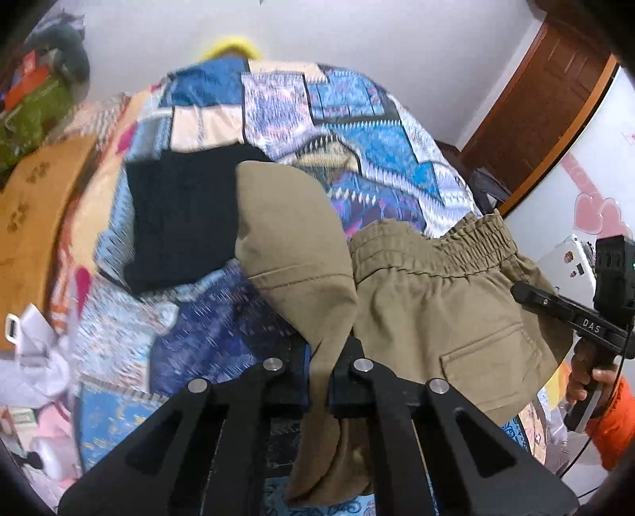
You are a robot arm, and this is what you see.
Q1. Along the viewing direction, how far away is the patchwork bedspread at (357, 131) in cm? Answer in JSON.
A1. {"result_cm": 53.2}

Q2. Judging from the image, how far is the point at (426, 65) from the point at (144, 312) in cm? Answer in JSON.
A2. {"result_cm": 199.2}

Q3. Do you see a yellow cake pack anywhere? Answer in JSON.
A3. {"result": false}

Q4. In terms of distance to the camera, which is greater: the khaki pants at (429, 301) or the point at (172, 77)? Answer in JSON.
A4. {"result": "point at (172, 77)"}

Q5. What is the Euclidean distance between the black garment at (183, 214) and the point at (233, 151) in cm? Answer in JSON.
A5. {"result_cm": 16.6}

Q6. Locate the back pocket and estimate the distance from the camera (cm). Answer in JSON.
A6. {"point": [488, 357], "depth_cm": 12.9}

